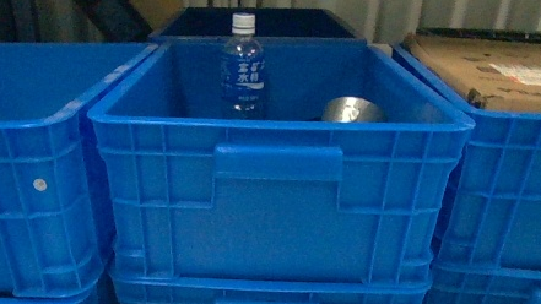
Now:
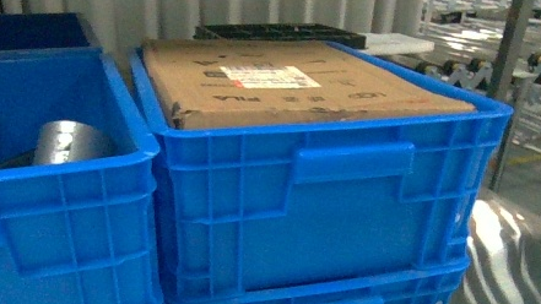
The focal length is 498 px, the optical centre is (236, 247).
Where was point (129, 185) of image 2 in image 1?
[445, 148]
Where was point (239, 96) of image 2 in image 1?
[521, 90]
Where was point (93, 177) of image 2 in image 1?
[419, 138]
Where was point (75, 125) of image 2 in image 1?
[363, 102]
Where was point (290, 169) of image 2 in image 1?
out of view
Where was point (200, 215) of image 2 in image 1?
[481, 188]
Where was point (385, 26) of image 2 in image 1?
out of view
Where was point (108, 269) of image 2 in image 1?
[404, 217]
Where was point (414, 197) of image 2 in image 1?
out of view
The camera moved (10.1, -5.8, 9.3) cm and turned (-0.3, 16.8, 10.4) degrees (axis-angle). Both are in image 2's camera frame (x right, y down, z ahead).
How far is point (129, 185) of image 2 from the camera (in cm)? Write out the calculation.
Match in image 1: (445, 148)
Lens distortion: small
Without the rotation = (445, 148) rotated by (0.3, -16.8, -10.4) degrees = (269, 131)
Parallax in x = 269 - 129 = 140 px
Pixels from centre = 269 - 236 = 33 px
Depth = (focal length * move right - pixels from centre * move ahead) / parallax = (498 * 10.1 - 33 * 9.3) / 140 = (5029.8 - 306.9) / 140 = 4722.9 / 140 = 33.7 cm
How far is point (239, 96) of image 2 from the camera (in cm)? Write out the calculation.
Match in image 1: (521, 90)
Lens distortion: small
Without the rotation = (521, 90) rotated by (0.3, -16.8, -10.4) degrees = (323, 72)
Parallax in x = 323 - 239 = 84 px
Pixels from centre = 323 - 236 = 87 px
Depth = (focal length * move right - pixels from centre * move ahead) / parallax = (498 * 10.1 - 87 * 9.3) / 84 = (5029.8 - 809.1) / 84 = 4220.7 / 84 = 50.2 cm
